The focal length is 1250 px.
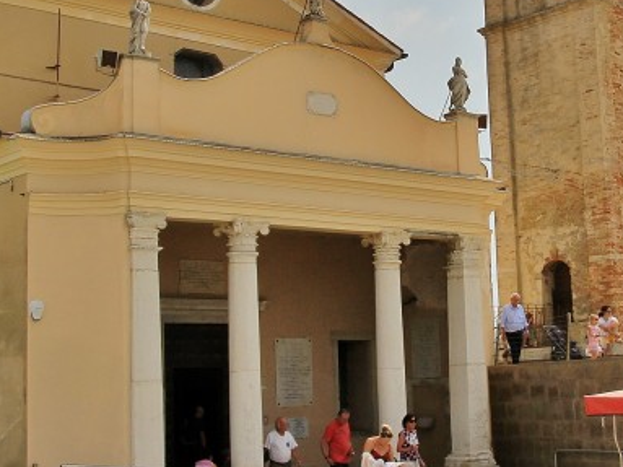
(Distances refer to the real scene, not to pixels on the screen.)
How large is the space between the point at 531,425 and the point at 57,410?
8174 mm

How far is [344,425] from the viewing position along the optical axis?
743 inches

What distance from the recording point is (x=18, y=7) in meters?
20.1

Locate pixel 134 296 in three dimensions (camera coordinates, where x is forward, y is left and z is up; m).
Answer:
(16.94, 2.31, -0.82)

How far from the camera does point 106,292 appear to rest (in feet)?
55.7

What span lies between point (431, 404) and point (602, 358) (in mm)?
4122

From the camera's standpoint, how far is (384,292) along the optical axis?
64.6 feet

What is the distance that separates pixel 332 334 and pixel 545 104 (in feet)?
53.3

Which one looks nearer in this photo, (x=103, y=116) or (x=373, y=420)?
(x=103, y=116)

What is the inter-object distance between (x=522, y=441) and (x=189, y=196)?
740cm

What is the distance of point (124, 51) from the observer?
20883 millimetres

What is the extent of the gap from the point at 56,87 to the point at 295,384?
632 cm

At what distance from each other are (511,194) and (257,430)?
2069 centimetres

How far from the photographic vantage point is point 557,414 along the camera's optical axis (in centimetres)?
2032

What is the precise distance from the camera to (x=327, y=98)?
1941 cm

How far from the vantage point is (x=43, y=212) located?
16877 millimetres

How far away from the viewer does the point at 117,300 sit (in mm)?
16977

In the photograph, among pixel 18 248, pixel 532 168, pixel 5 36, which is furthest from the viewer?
pixel 532 168

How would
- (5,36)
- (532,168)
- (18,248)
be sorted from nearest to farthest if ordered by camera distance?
(18,248), (5,36), (532,168)

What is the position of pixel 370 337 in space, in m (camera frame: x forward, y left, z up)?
(22.52, -1.06, -1.85)

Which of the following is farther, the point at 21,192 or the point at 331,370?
the point at 331,370

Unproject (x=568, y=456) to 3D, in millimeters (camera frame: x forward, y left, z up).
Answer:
(20040, -4120, -3565)
